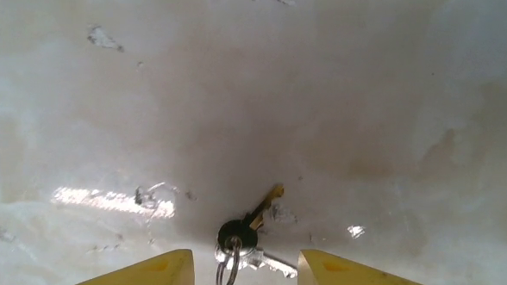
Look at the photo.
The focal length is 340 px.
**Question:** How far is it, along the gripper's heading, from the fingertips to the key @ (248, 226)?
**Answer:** About 0.8 inches.

